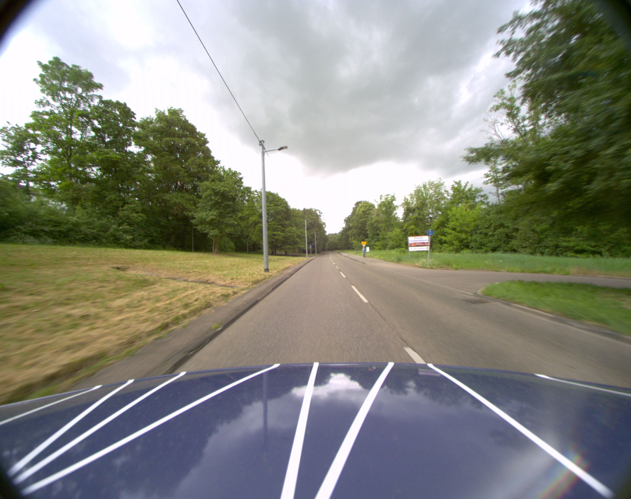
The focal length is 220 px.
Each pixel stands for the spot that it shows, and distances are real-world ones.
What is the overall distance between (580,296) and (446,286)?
3.47 m

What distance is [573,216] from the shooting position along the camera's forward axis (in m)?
8.15

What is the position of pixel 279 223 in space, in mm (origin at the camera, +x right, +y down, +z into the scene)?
(-8769, -6635, 51837)

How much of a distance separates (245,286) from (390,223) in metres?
63.9

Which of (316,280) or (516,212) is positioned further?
(316,280)

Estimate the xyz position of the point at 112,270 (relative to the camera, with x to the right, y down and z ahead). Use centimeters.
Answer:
(-847, 77, 919)

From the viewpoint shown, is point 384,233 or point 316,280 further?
point 384,233

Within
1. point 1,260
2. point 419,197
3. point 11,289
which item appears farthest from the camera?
point 419,197

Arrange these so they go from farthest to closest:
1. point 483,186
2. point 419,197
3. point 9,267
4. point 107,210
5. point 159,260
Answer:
point 419,197
point 483,186
point 107,210
point 159,260
point 9,267

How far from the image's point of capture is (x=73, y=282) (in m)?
6.47

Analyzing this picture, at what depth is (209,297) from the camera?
23.6 feet

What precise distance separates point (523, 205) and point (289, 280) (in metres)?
10.6

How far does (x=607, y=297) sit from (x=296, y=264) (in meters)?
21.5

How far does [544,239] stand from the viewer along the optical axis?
25.7 meters

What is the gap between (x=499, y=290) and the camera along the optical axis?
694 cm

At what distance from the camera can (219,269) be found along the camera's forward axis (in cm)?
1370

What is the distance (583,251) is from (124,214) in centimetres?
4184

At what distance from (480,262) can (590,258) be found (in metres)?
7.56

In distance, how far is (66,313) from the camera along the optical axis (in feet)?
15.6

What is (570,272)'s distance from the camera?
43.6 feet

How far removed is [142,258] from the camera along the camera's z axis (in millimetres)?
13001

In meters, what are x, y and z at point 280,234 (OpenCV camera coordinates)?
(-8.21, -4.11, 50.72)

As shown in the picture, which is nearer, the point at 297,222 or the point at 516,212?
the point at 516,212
